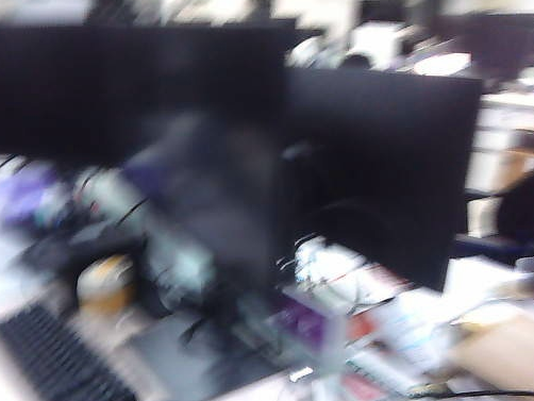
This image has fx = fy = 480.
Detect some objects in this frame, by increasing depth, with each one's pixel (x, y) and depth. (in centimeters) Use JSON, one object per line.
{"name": "black computer monitor", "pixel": [378, 168], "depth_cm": 73.9}
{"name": "purple object", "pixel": [307, 324], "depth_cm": 78.5}

